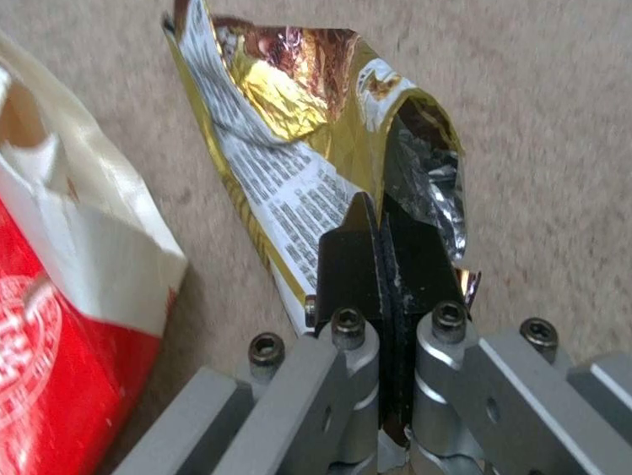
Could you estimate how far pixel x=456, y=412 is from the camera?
Close to 9.2 centimetres.
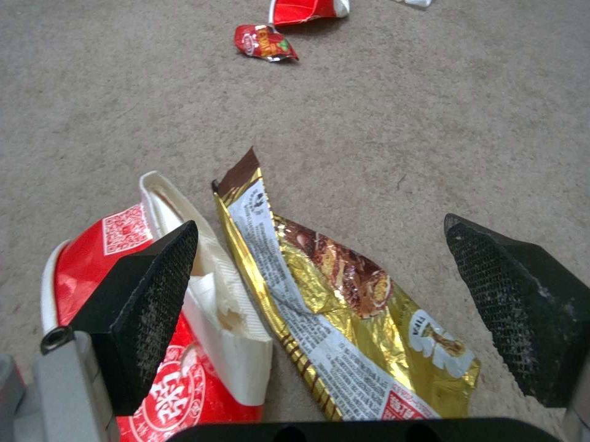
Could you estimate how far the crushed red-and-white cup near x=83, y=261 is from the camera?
Close to 17.9 centimetres.
